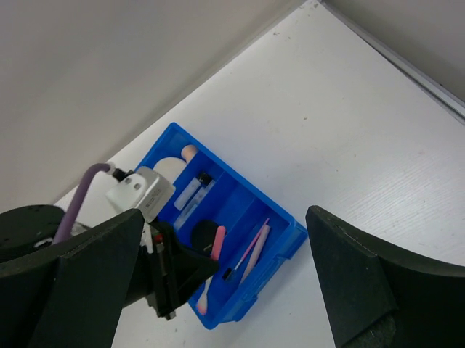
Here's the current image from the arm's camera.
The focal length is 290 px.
Prompt: Gripper needs to go left or right to reach the pink brush at <202, 302>?
[A] right [B] left
Response: [B] left

Prompt: Depth to the pink brush at <202, 302>, please.
[A] 202 mm [B] 108 mm [C] 375 mm [D] 58 mm
Response: [C] 375 mm

Prompt: Is the blue tray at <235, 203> at a distance of less than 200 mm from the tips of the gripper fingers?
[A] No [B] Yes
Response: [A] No

